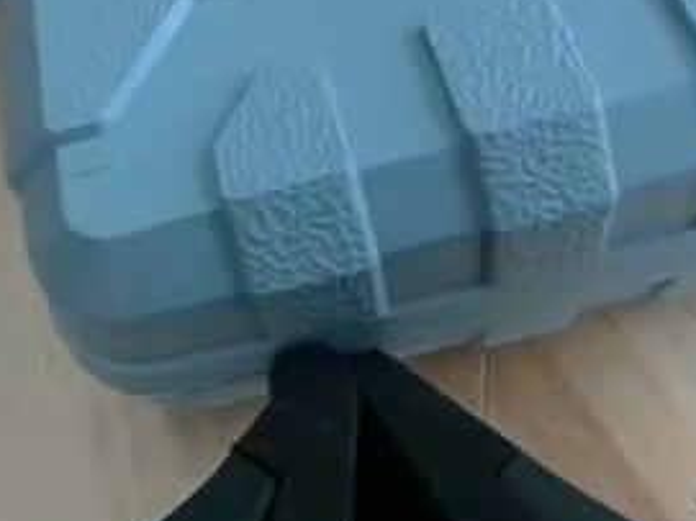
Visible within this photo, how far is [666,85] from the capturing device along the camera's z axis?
94 millimetres

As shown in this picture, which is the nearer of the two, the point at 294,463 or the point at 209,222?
the point at 294,463

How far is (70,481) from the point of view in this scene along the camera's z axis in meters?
0.130

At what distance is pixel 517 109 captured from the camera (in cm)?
9.4

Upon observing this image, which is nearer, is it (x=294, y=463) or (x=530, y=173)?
(x=294, y=463)

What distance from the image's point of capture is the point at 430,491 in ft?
0.229

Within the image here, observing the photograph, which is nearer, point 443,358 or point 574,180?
point 574,180

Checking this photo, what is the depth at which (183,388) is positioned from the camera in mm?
107

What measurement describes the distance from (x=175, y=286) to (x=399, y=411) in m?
0.029

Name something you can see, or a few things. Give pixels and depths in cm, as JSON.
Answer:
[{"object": "case", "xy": [484, 11], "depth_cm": 10.1}]

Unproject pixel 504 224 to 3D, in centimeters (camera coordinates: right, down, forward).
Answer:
(1.7, -0.4, 9.5)

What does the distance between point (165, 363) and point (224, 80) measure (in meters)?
0.035

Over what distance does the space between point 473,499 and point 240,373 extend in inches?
1.82

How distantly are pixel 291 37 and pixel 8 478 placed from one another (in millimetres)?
85

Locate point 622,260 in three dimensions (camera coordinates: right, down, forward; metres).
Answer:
(0.034, 0.000, 0.107)

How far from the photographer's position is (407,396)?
0.291ft

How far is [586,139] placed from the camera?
9.4cm

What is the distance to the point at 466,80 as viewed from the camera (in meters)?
0.096
